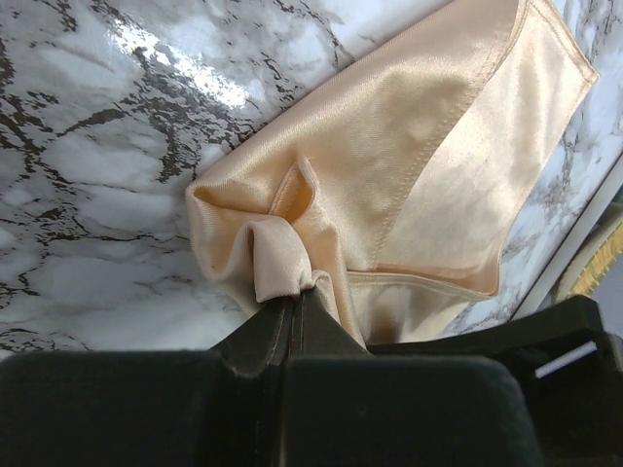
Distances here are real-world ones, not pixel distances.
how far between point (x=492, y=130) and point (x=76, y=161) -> about 8.3in
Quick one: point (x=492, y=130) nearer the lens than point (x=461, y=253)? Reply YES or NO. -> YES
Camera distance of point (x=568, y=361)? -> about 7.0in
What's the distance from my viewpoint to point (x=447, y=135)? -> about 7.3in
